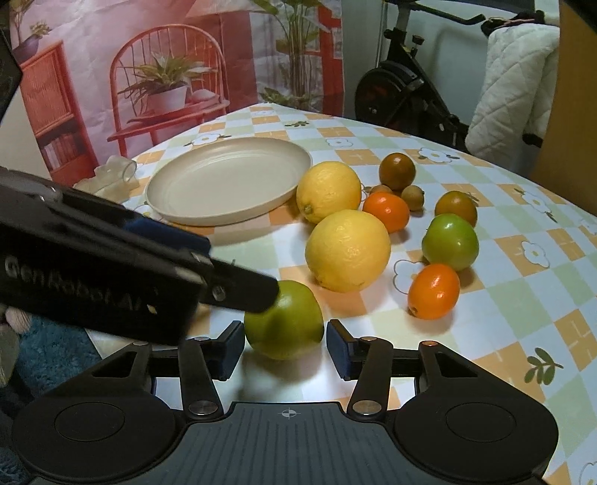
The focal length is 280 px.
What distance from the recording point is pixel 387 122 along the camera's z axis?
3.787 feet

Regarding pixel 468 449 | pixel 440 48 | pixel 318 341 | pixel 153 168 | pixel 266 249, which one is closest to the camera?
pixel 468 449

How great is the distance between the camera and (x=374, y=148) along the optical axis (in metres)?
0.385

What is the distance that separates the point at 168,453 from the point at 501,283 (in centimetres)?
25.9

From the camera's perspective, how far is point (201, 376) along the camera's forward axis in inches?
2.79

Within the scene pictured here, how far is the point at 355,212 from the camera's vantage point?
0.189 m

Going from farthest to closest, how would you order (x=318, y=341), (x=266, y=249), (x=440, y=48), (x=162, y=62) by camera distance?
(x=440, y=48) > (x=162, y=62) > (x=266, y=249) > (x=318, y=341)

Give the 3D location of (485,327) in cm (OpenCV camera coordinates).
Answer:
(14.8, 4.9, 16.5)

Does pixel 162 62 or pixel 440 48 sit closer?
pixel 162 62

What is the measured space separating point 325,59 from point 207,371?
1203 millimetres

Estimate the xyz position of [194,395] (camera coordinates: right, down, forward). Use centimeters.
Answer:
(-2.3, 3.4, 6.2)

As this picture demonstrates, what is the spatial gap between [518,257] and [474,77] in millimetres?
1219

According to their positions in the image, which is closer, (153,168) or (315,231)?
(315,231)

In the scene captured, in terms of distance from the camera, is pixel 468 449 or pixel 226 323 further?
pixel 226 323

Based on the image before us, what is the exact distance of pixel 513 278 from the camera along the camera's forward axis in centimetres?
19.3

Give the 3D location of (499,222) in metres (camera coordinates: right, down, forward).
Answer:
(0.243, -0.045, 0.248)

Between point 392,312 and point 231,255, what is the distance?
14.0 centimetres

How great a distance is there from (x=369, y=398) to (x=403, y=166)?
27.1cm

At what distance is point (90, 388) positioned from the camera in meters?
0.054

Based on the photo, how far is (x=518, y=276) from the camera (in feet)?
0.635

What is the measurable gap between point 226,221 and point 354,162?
0.206m

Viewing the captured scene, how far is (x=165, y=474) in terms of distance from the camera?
0.114 ft

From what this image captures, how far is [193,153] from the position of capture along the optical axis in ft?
1.167
